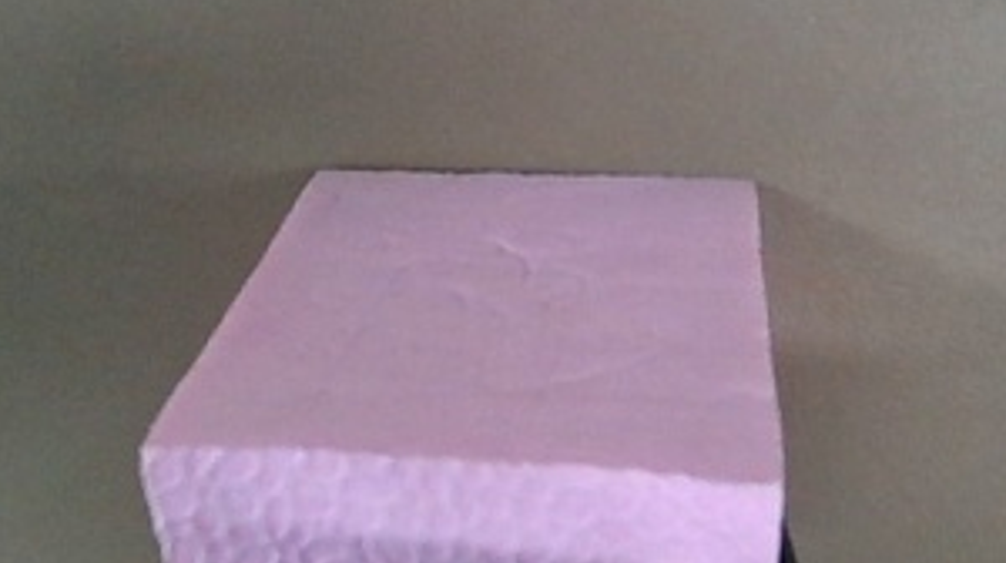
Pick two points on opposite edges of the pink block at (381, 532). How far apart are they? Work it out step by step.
Actual size ≈ 5.7 cm
Edge pixels: (159, 532), (779, 532)
Apparent size = 779 - 159 = 620 px
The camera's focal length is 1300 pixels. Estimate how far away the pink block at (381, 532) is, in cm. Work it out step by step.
Depth = focal length * actual size / apparent size = 1300 * 5.7 / 620 = 12.0 cm
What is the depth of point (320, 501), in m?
0.12
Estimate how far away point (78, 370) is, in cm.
19.6
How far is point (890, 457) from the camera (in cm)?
18.4
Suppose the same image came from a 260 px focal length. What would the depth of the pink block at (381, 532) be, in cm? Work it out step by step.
Depth = focal length * actual size / apparent size = 260 * 5.7 / 620 = 2.4 cm
